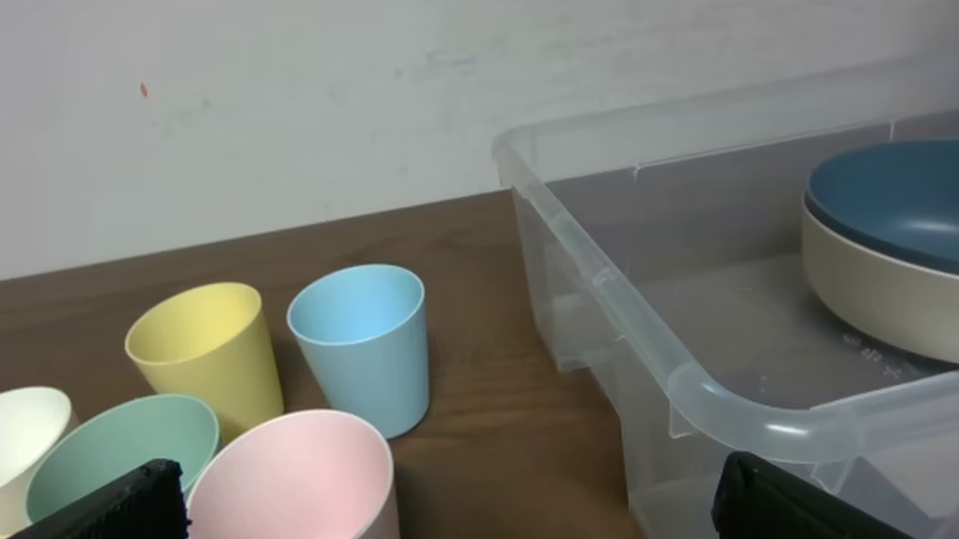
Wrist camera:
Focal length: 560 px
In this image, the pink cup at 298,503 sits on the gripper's left.
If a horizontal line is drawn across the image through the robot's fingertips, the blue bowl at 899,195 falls above it.
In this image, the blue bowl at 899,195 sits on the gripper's right.
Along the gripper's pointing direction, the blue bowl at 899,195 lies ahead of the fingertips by 11.2 in.
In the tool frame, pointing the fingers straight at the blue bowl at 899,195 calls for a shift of 12.1 in right and 1.3 in down.
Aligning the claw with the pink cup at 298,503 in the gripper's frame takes 2.4 in left and 4.8 in down.
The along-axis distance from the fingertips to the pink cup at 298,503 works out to 4.2 in.
